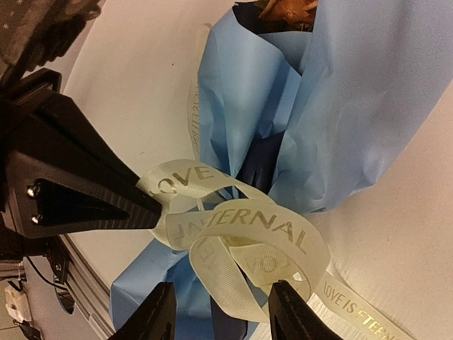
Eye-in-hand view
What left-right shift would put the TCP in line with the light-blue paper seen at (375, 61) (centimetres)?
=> right 7.2 cm
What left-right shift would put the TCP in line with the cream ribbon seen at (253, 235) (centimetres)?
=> right 1.2 cm
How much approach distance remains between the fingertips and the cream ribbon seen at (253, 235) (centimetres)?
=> 1.6 cm
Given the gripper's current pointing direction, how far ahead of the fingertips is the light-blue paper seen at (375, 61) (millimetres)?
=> 46 mm
